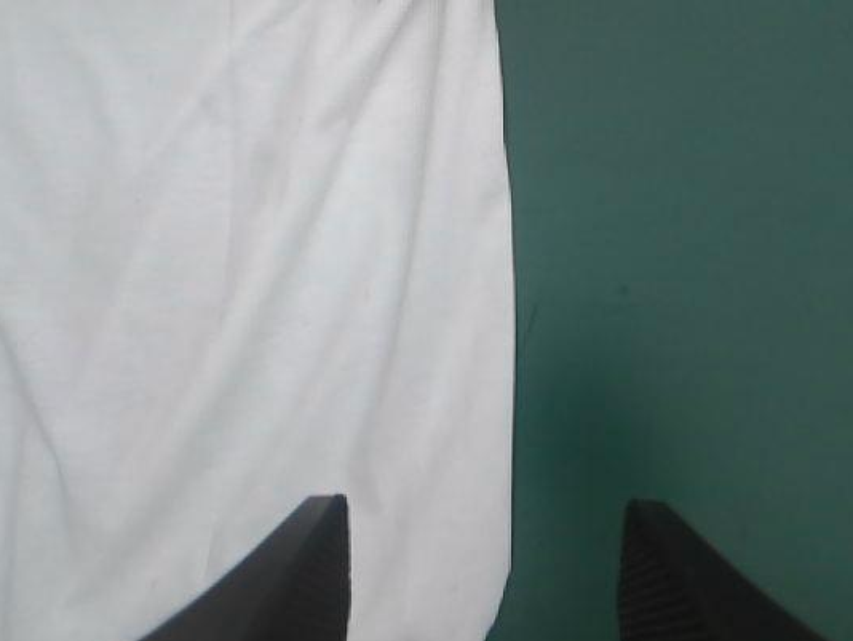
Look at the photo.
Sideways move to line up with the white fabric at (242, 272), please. 9.8 cm to the left
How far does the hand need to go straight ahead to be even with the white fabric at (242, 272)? 21.0 cm
